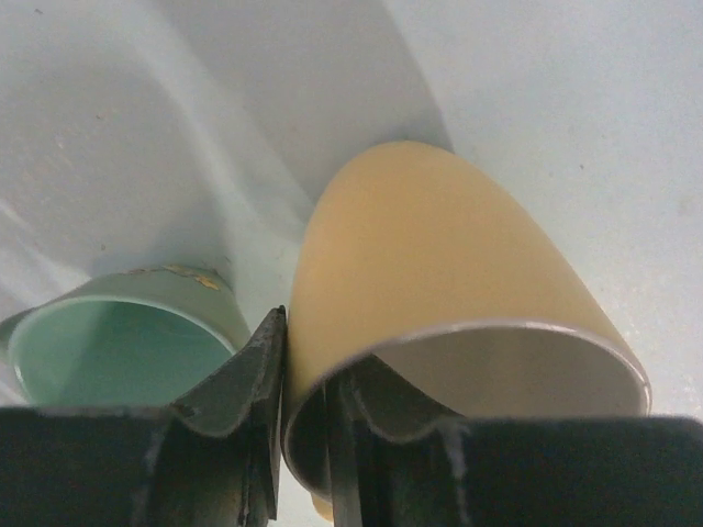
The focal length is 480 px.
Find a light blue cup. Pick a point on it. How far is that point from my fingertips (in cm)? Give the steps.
Where the fingertips would meet: at (305, 317), depth ≈ 14.9 cm
Light blue cup: at (120, 345), depth ≈ 21.7 cm
Forward = object depth − fingertip depth = 21.7 − 14.9 = 6.8 cm
Right of the fingertips ≈ -8.6 cm
Down from the fingertips ≈ 2.1 cm
Distance = √(forward² + right² + down²) = √(6.8² + (-8.6)² + 2.1²) = 11.2 cm
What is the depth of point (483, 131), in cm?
17.4
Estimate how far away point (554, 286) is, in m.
0.09
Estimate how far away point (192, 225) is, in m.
0.21
